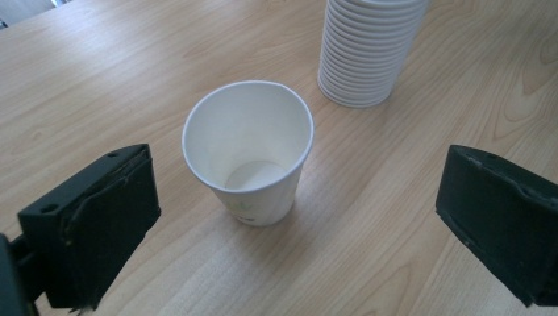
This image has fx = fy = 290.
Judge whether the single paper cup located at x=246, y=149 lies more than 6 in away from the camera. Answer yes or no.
Yes
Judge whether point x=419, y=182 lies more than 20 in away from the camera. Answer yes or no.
No
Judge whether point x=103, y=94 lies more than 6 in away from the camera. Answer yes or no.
Yes
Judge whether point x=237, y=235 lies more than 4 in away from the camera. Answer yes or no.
Yes
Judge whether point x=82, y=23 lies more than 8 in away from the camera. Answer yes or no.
Yes
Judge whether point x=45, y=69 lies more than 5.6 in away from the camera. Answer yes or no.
Yes
